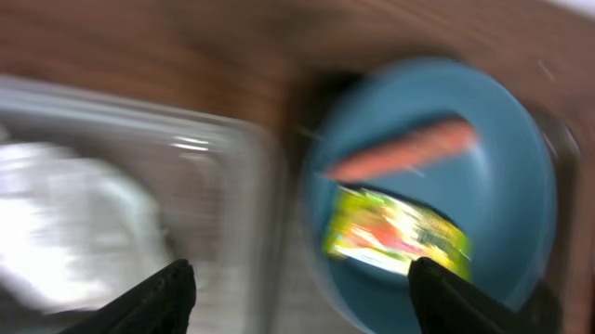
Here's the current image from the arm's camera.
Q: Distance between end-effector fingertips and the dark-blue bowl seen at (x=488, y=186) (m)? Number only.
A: 0.235
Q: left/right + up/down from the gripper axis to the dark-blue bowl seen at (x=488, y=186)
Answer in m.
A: right 0.165, then down 0.058
